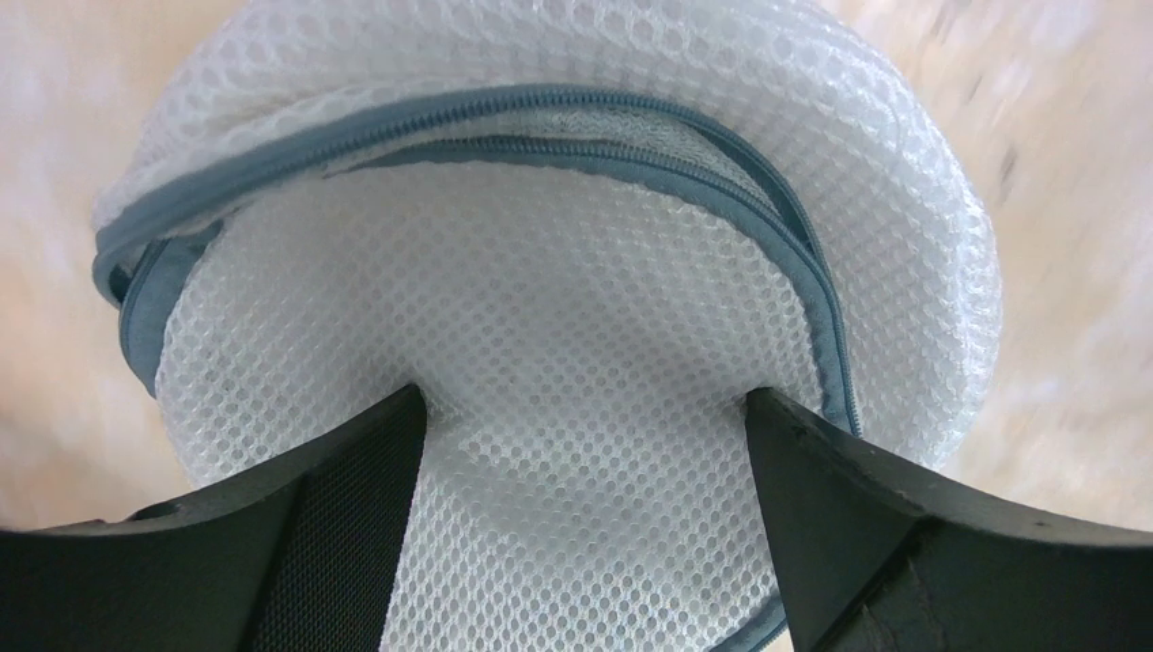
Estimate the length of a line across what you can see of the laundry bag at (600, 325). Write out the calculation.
Physical size ≈ 19.2 cm
Opposite edges: (120, 325), (998, 325)
Apparent size = 998 - 120 = 878 px
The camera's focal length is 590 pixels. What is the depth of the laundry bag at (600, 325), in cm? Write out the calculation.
Distance from the camera = focal length * physical size / apparent size = 590 * 19.2 / 878 = 12.9 cm
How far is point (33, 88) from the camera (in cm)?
13.6
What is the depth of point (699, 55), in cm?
9.9
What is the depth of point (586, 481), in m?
0.143
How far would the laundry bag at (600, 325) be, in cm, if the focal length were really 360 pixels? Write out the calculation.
Distance from the camera = focal length * physical size / apparent size = 360 * 19.2 / 878 = 7.9 cm
